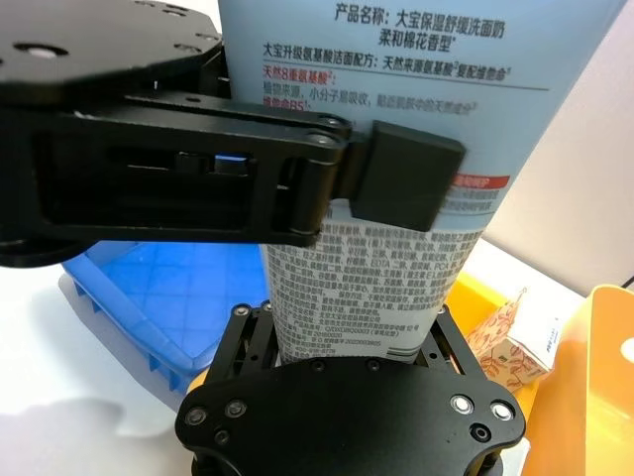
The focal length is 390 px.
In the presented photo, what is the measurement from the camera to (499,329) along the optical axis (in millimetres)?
293

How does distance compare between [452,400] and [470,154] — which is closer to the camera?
[470,154]

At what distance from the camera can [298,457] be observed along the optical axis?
96 millimetres

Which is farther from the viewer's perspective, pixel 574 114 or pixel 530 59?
pixel 574 114

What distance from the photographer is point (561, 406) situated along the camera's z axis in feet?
0.826

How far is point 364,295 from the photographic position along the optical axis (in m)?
0.105

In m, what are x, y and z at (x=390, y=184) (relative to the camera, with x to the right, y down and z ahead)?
(0.013, -0.010, 0.072)

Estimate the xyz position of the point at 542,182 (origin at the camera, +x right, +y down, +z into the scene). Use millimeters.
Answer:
(266, -65, 458)

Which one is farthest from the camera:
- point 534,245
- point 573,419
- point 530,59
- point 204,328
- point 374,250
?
point 534,245

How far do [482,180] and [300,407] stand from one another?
3.01 inches

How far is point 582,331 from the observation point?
0.276 metres

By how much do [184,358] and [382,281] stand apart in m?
0.183

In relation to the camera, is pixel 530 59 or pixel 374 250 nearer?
pixel 530 59

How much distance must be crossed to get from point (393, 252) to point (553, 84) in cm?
4.8

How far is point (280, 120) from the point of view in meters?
0.071

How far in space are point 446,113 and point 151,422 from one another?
0.291 metres

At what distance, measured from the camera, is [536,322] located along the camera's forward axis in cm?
28.2

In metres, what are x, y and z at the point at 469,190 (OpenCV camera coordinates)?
(0.030, -0.009, 0.076)

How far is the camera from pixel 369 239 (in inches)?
3.69

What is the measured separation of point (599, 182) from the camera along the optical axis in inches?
16.74

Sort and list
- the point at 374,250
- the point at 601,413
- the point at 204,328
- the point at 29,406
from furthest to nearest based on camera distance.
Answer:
the point at 601,413 > the point at 204,328 > the point at 29,406 > the point at 374,250

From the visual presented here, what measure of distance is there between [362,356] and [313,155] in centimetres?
8.1

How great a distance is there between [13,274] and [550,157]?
55.1 centimetres
